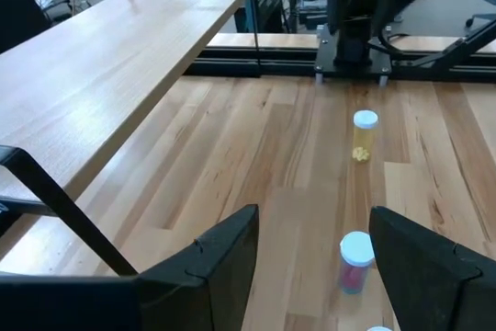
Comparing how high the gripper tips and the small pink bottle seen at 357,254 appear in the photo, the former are higher.
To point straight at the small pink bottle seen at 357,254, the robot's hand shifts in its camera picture down.
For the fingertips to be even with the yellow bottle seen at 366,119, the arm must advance 9 inches.
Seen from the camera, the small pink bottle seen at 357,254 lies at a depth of 9 inches.
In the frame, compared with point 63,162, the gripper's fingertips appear lower.
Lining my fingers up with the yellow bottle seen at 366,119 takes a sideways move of 3 inches right.
